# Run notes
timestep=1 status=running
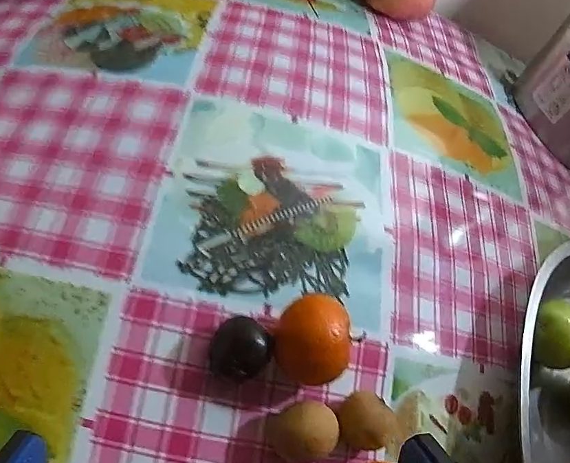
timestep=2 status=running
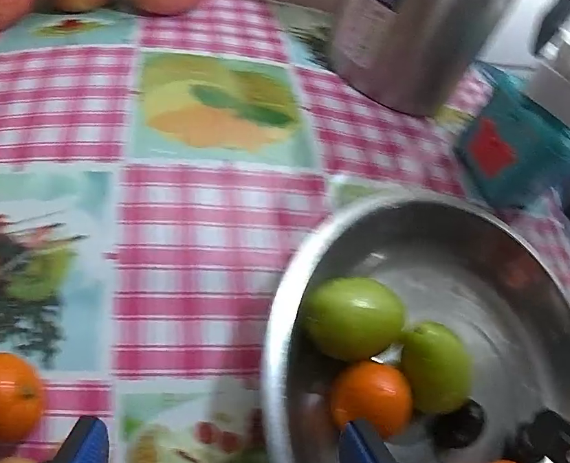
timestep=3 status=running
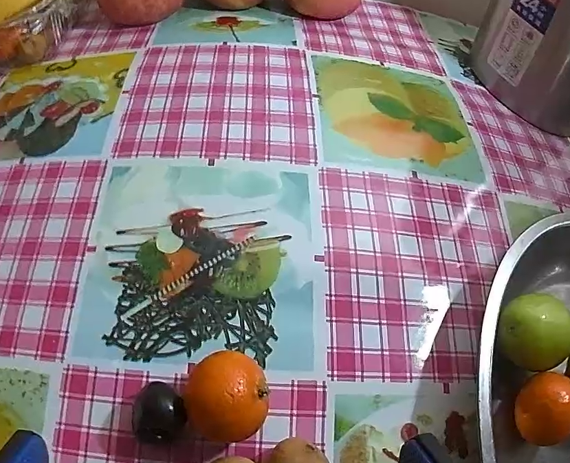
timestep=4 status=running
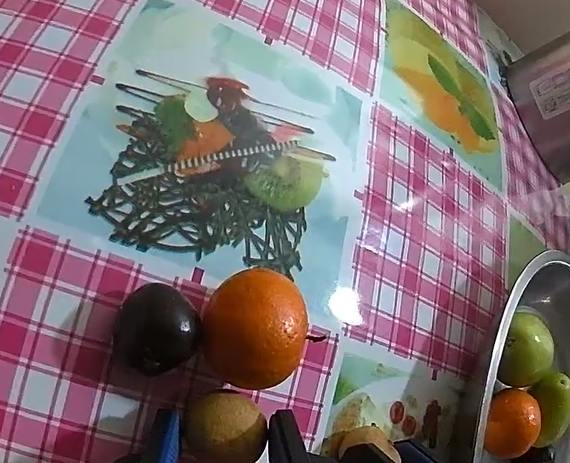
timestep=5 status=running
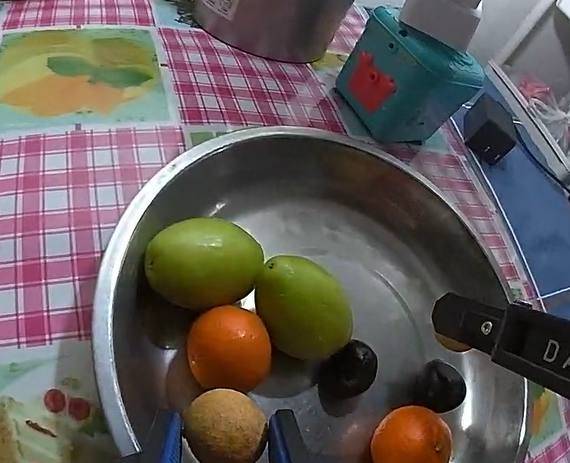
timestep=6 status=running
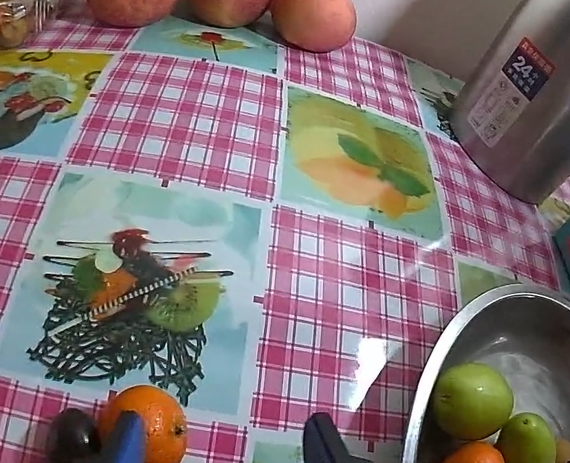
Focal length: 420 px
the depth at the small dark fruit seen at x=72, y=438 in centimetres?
12.7 cm.

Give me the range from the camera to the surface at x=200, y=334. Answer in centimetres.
18.7 cm.

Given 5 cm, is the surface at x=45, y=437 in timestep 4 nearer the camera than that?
Nope.

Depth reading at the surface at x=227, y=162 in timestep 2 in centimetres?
24.8 cm.

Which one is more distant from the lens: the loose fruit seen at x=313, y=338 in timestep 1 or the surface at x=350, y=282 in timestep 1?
The surface at x=350, y=282 in timestep 1.

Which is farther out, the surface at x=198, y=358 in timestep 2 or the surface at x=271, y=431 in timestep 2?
The surface at x=198, y=358 in timestep 2.

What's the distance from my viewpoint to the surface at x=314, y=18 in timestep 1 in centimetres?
31.8 cm.

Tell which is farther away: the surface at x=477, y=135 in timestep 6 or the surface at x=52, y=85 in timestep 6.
The surface at x=477, y=135 in timestep 6.

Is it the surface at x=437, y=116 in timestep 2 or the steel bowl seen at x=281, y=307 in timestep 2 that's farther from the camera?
The surface at x=437, y=116 in timestep 2.

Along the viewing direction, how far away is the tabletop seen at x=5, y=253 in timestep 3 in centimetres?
19.6 cm.

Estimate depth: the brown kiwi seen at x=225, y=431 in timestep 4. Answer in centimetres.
10.7 cm.

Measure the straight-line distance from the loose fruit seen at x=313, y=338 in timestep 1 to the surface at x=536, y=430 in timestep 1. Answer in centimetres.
16.6 cm.

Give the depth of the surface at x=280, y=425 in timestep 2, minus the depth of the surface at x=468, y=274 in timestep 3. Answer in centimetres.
-7.8 cm.

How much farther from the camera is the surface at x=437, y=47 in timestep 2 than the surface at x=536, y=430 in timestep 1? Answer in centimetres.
9.6 cm.

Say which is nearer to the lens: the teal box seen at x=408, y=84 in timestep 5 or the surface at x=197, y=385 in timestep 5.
The surface at x=197, y=385 in timestep 5.

